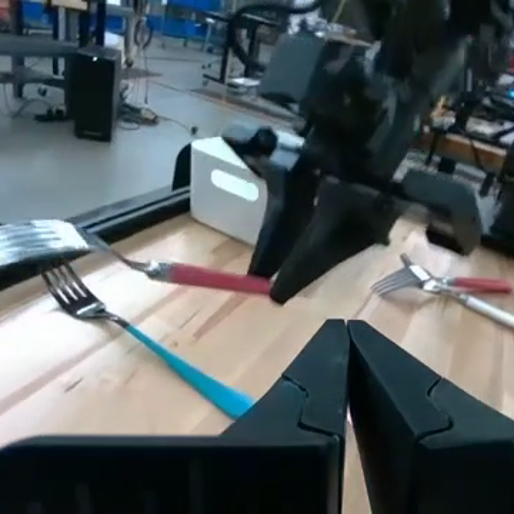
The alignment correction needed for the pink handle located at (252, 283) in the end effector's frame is 4 centimeters left and 5 centimeters down.
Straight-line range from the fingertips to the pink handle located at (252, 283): 17 centimeters.
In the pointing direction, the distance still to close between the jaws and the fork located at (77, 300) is 22 centimeters.
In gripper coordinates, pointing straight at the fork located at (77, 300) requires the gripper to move down.
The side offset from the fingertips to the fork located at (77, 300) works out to 18 centimeters left.
